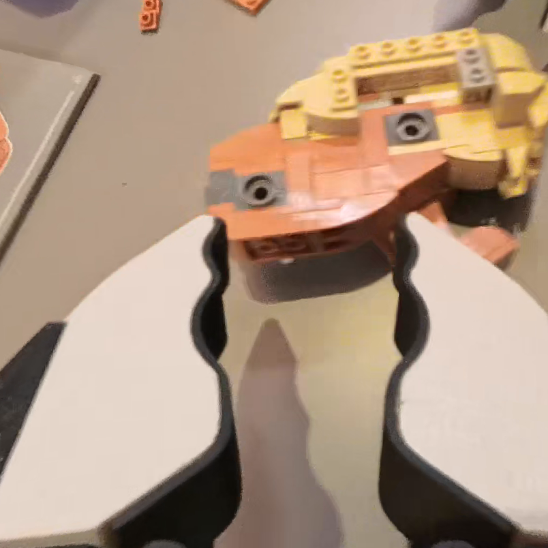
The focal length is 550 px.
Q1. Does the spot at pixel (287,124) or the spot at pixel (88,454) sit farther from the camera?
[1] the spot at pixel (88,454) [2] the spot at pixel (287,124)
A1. [2] the spot at pixel (287,124)

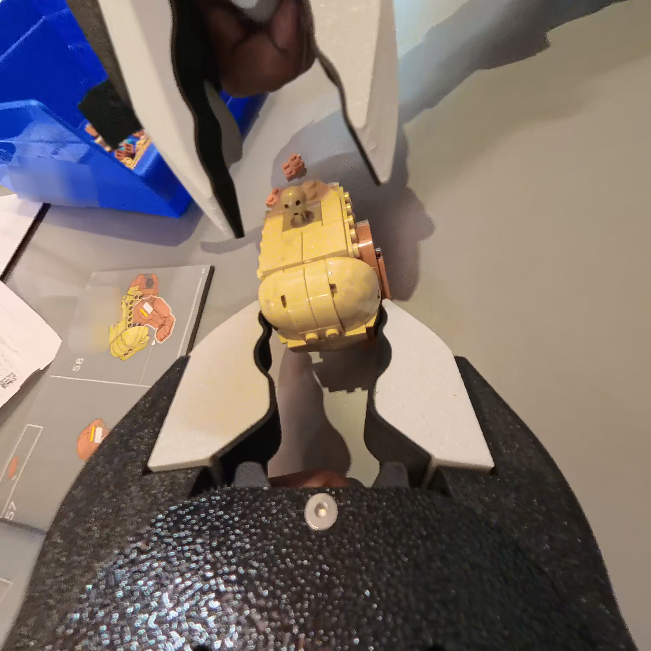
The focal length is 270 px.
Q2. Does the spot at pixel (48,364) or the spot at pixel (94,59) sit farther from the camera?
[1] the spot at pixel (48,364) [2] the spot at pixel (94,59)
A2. [2] the spot at pixel (94,59)

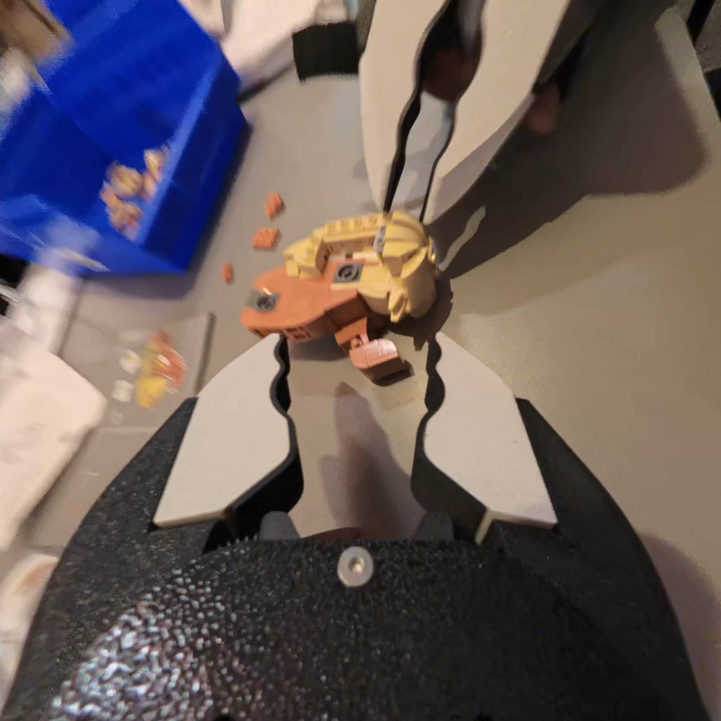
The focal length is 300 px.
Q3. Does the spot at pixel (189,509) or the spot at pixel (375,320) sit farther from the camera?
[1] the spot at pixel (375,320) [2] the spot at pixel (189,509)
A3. [1] the spot at pixel (375,320)

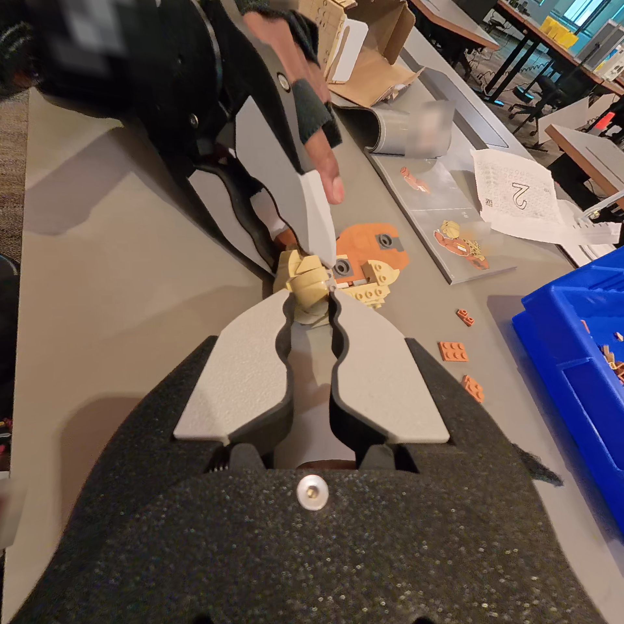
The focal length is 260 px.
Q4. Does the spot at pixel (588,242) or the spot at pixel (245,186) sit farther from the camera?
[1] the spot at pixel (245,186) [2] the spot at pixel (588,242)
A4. [2] the spot at pixel (588,242)

